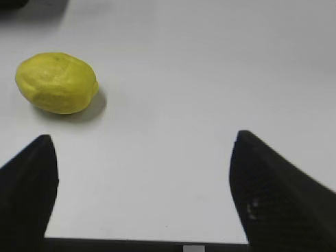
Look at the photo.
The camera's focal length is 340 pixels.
check: width of the yellow lemon @ column 57, row 82 < 20 cm? (yes/no)
=> yes
Compute the depth of the yellow lemon @ column 57, row 82 in camera coordinates. I need it in centimetres.
=> 34.6
